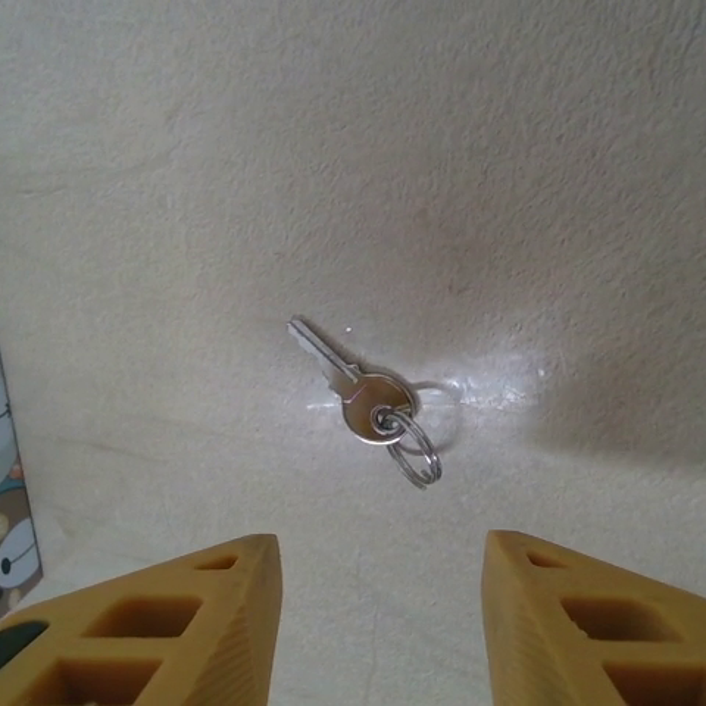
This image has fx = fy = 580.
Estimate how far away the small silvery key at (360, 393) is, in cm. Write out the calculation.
Physical size ≈ 3.8 cm
Opposite edges: (293, 336), (440, 460)
Size in pixels = √((440 - 293)² + (460 - 336)²) = 192 px
Distance = focal length × physical size / size in pixels = 580 × 3.8 / 192 = 11.5 cm
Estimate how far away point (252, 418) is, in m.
0.130
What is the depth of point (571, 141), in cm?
8.0
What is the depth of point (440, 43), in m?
0.080
